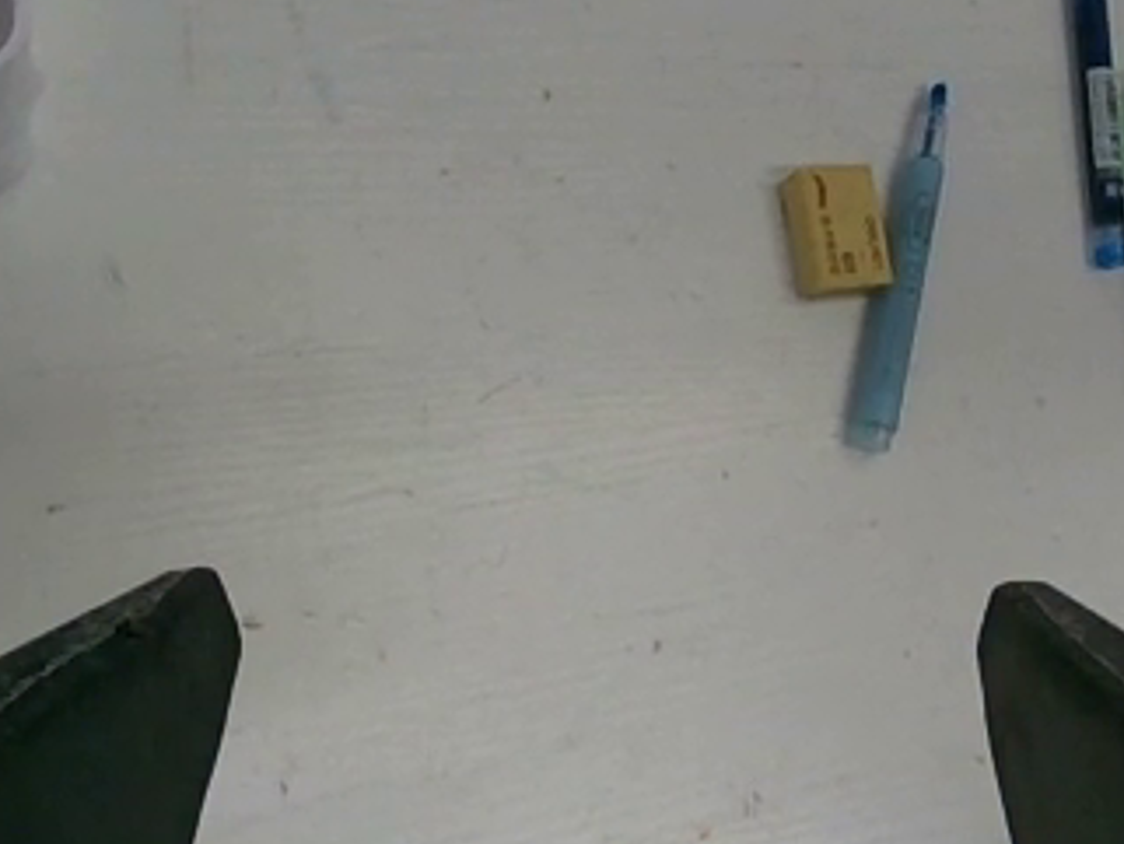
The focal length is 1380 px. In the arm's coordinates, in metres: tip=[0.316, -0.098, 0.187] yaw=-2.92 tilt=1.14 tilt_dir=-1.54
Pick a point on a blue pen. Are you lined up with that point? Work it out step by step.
Blue pen: pixel (912, 204)
Where the gripper would land, going straight down: (337, 679)
Gap right in the image ≈ 0.143 m
Gap up in the image ≈ 0.128 m
Image right, in the arm's axes = (cos(yaw), sin(yaw)) = (cos(-2.92), sin(-2.92)) = (-0.976, -0.220)
Image up, in the arm's axes = (-sin(yaw), cos(yaw)) = (0.220, -0.976)
Move = gap right * image right + gap up * image up = 0.143 * (-0.976, -0.220) + 0.128 * (0.220, -0.976) = (-0.111, -0.156) m
Target = tip + move = (0.316, -0.098) + (-0.111, -0.156) = (0.205, -0.254) m
Distance to move = sqrt((-0.111)^2 + (-0.156)^2) = 0.191 m
Lined up (within 0.02 m)? 0.191 >= 0.02, so no
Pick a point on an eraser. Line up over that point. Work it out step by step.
Eraser: pixel (835, 222)
Where the gripper would land, going straight down: (337, 679)
Gap right in the image ≈ 0.117 m
Gap up in the image ≈ 0.117 m
Image right, in the arm's axes = (cos(yaw), sin(yaw)) = (cos(-2.92), sin(-2.92)) = (-0.976, -0.220)
Image up, in the arm's axes = (-sin(yaw), cos(yaw)) = (0.220, -0.976)
Move = gap right * image right + gap up * image up = 0.117 * (-0.976, -0.220) + 0.117 * (0.220, -0.976) = (-0.088, -0.140) m
Target = tip + move = (0.316, -0.098) + (-0.088, -0.140) = (0.228, -0.238) m
Distance to move = sqrt((-0.088)^2 + (-0.140)^2) = 0.165 m
Lined up before the move (within 0.02 m)? 0.165 >= 0.02, so no
